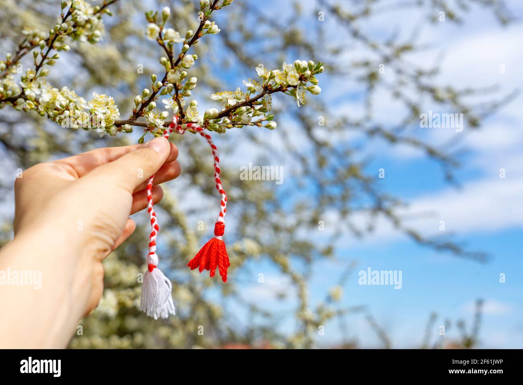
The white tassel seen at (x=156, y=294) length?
39 mm.
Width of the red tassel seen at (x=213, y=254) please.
20 mm.
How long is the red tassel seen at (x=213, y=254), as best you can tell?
36 mm.
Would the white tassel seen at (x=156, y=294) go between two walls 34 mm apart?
Yes.
